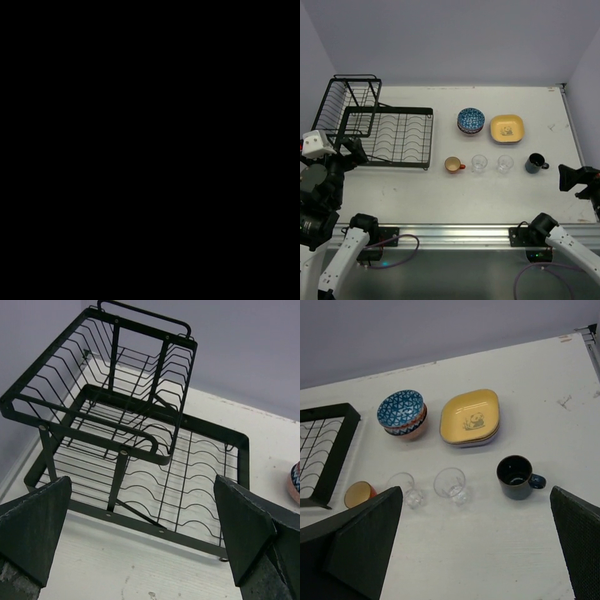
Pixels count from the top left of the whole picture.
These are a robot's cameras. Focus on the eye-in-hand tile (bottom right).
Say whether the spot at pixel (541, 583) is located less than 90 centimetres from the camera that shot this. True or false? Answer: True
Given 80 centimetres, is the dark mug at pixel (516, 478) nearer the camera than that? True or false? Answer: True
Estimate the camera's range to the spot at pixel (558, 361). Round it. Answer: Measured from the camera, the spot at pixel (558, 361) is 65 centimetres away.
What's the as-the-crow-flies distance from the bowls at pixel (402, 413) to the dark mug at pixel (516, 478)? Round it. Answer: The Euclidean distance from the bowls at pixel (402, 413) to the dark mug at pixel (516, 478) measures 34 centimetres.
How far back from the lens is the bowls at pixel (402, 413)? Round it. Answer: The range from the camera to the bowls at pixel (402, 413) is 66 centimetres.
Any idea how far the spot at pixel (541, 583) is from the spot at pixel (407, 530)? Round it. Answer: distance from the spot at pixel (541, 583) to the spot at pixel (407, 530) is roughly 28 centimetres
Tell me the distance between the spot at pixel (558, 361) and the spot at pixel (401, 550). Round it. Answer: The spot at pixel (558, 361) and the spot at pixel (401, 550) are 60 centimetres apart.
